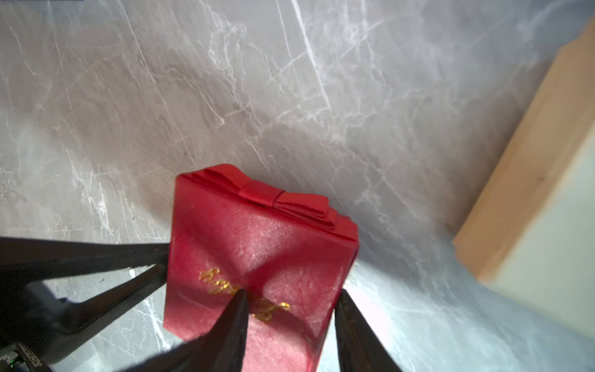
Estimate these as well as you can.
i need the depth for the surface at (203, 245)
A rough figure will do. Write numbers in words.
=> ten centimetres
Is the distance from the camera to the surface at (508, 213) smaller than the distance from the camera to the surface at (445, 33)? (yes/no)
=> yes
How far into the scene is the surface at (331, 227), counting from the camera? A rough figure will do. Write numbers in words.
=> eight centimetres
